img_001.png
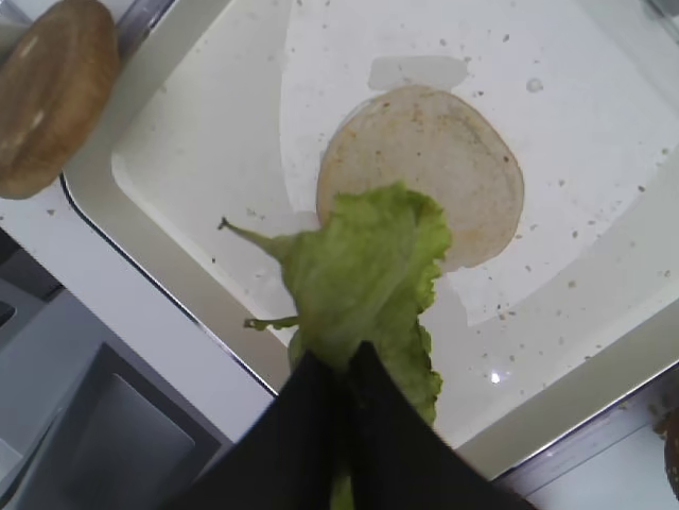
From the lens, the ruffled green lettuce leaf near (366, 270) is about 11 cm away.
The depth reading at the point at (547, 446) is 25 cm.
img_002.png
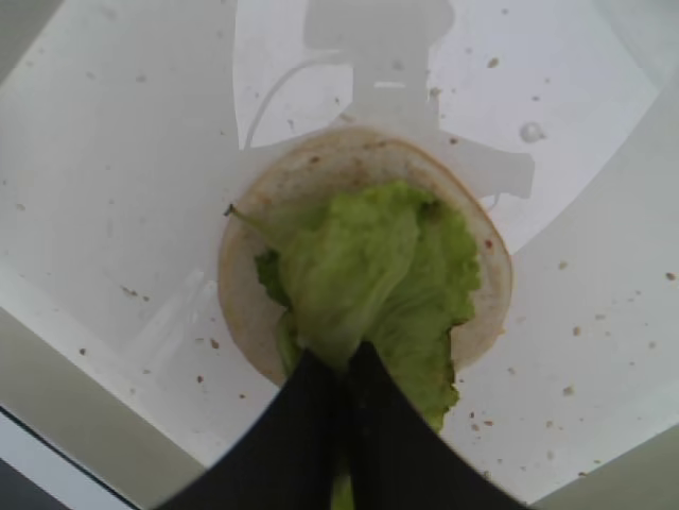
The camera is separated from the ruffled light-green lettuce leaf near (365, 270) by 11 cm.
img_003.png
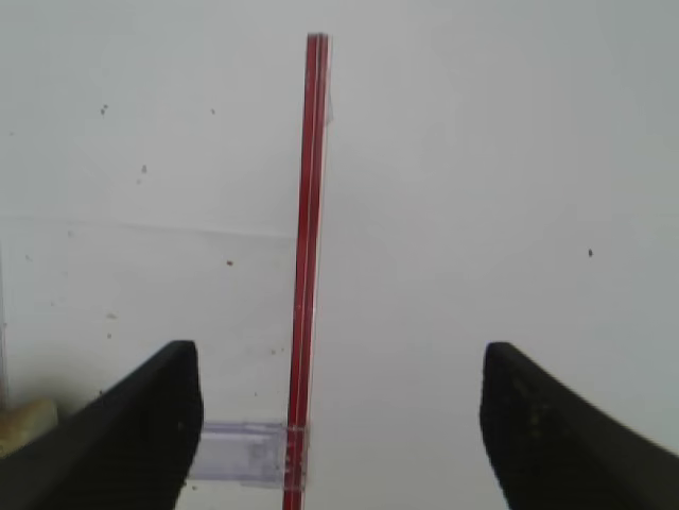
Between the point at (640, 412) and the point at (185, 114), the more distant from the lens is the point at (640, 412).
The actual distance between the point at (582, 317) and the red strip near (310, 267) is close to 15 cm.
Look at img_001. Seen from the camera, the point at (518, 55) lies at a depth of 22 cm.
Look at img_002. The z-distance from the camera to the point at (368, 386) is 9 cm.
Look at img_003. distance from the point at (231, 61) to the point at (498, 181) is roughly 15 cm
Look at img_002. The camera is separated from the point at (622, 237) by 16 cm.
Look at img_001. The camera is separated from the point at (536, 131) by 23 cm.
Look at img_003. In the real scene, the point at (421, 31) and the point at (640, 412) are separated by 25 cm, point to point.
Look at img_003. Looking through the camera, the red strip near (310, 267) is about 28 cm away.
